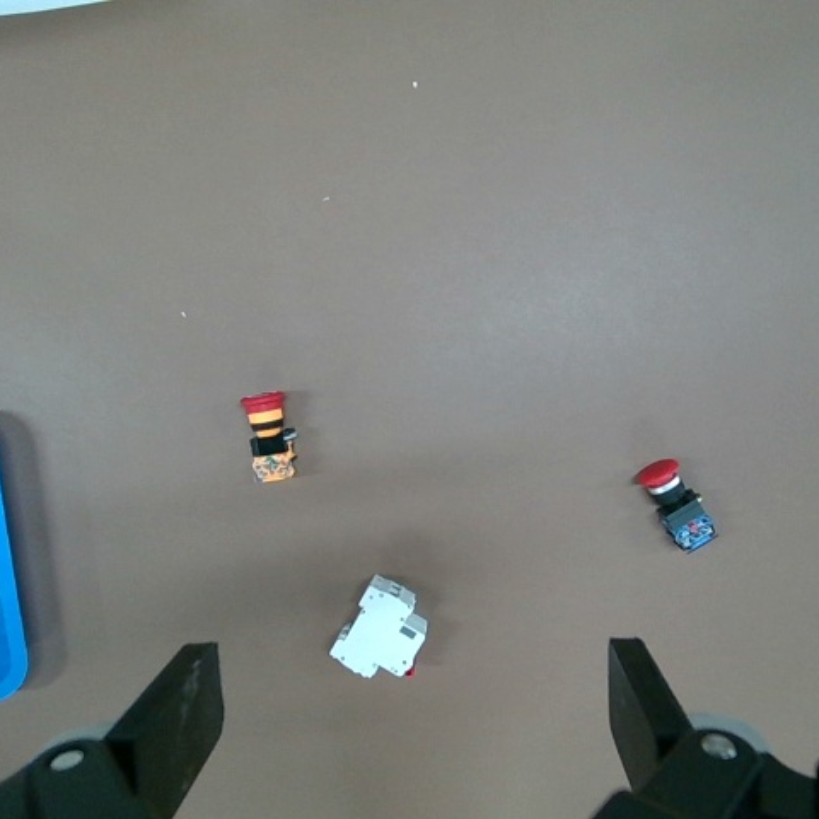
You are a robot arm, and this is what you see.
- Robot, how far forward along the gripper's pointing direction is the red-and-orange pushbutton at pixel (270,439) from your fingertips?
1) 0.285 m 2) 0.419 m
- 2
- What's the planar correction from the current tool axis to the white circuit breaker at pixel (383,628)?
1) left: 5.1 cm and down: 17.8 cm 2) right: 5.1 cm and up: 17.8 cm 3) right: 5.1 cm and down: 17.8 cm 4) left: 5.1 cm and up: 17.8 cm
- 1
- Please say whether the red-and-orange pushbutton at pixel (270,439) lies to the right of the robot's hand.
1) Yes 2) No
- 2
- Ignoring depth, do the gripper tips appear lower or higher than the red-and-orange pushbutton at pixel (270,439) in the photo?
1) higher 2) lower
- 2
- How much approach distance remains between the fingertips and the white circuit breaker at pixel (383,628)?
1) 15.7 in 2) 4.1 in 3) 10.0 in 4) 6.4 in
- 1
